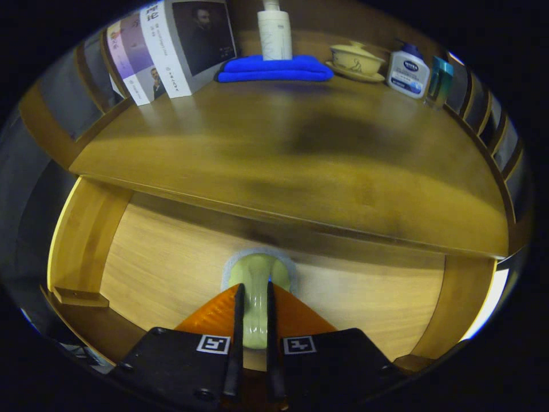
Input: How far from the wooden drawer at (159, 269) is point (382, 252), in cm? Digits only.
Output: 27.1
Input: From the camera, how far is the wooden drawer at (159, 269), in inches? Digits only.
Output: 7.3
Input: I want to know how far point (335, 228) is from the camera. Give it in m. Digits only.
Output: 0.083
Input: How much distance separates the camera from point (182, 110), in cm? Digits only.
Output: 14.3
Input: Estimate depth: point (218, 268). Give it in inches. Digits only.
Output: 7.4
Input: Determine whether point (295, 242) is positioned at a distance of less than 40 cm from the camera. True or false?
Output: true
